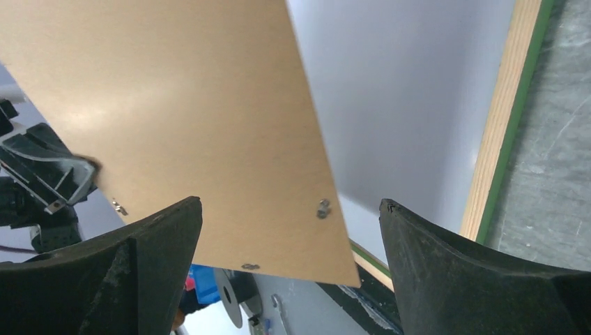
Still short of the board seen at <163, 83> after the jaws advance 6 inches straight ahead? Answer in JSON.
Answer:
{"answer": false}
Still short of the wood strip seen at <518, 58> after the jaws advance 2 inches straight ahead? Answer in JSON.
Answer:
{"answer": true}
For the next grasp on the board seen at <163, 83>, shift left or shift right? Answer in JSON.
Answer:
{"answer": "left"}
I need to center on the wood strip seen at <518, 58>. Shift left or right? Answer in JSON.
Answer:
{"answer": "right"}
